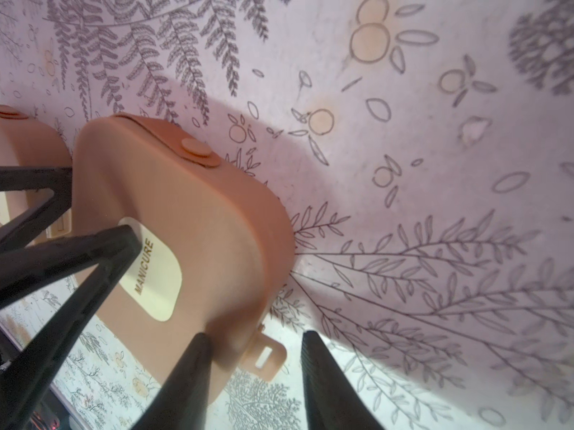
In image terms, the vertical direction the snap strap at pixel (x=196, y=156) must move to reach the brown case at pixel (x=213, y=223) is down.
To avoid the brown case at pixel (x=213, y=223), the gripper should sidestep right.
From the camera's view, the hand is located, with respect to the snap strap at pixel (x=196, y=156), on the right.
